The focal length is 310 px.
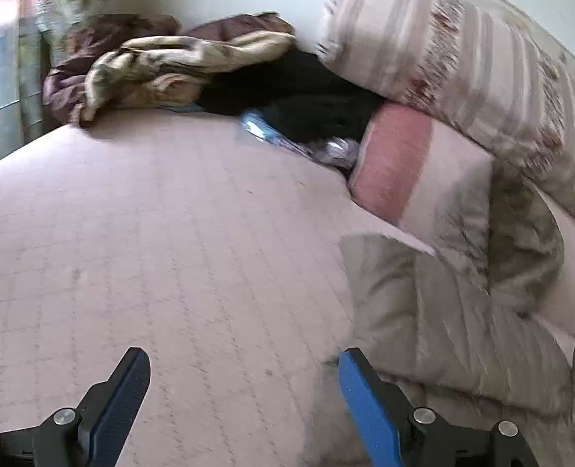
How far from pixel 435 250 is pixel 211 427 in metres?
0.406

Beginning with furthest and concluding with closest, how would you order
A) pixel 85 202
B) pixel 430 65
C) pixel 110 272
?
pixel 430 65, pixel 85 202, pixel 110 272

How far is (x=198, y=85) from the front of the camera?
575 mm

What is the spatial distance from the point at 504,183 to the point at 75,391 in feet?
2.024

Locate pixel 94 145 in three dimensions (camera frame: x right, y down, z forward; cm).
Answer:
(-30.4, -15.2, 42.5)

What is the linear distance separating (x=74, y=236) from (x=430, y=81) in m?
0.615

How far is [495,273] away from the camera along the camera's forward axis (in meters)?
0.461

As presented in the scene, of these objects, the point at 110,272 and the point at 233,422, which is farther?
the point at 110,272

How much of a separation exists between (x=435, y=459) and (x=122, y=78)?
2.134 feet

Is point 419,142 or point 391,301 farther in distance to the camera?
point 419,142

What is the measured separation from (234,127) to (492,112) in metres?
0.510

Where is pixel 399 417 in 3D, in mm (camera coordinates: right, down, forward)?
(32, 48, 70)

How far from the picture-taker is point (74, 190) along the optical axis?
13.31 inches

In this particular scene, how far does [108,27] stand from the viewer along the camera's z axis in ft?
1.824

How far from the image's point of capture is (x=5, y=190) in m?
0.297

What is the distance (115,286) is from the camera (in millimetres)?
256

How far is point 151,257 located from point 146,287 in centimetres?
4.0

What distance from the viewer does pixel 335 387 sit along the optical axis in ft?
0.724

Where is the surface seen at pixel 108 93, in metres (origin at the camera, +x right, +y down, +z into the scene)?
(-0.312, -0.267, 0.463)

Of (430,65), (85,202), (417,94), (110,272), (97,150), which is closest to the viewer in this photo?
(110,272)

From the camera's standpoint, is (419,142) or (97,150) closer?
(97,150)

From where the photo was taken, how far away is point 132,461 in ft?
0.487

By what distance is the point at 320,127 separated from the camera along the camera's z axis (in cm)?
59.8
